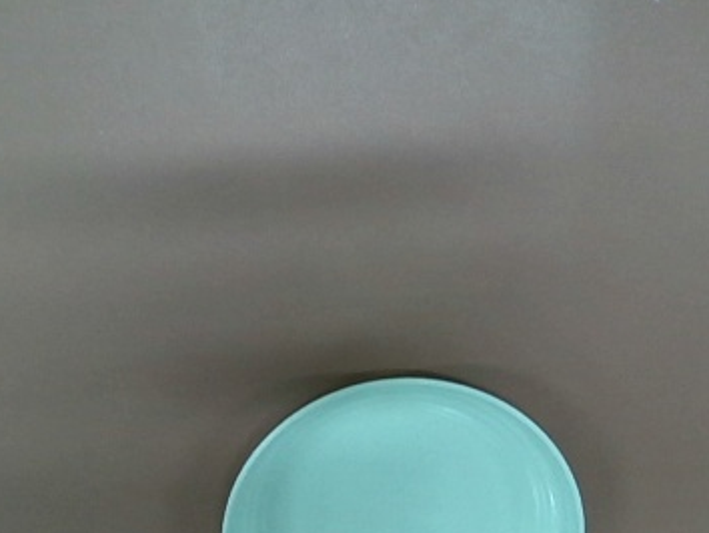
I need the actual distance from the spot at pixel (x=271, y=333) to the spot at pixel (x=391, y=259), not the on-screen one. Report lengths in meters. Digits only.
Answer:
0.074
Measure how far the spot at pixel (x=345, y=239) and the spot at pixel (x=345, y=509) are from each other. Report lengths in meters. Digits only.
Answer:
0.153
Estimate the distance from the camera to the spot at pixel (x=345, y=15). Report lengths in meters. Digits only.
Answer:
0.378
Depth to the spot at pixel (x=539, y=223), please. Report lengths in meters. Digits only.
Answer:
0.402
Report the point-to-point distance between the spot at pixel (x=679, y=529) and the spot at pixel (x=539, y=223). Report lengths in meters. Digits only.
Answer:
0.204
How far is the spot at pixel (x=271, y=333) from me, looking through this camera in meters? Digits only.
Answer:
0.410
Checking: how far is the spot at pixel (x=345, y=509) from my camera right now in meters? Digits only.
Answer:
0.429
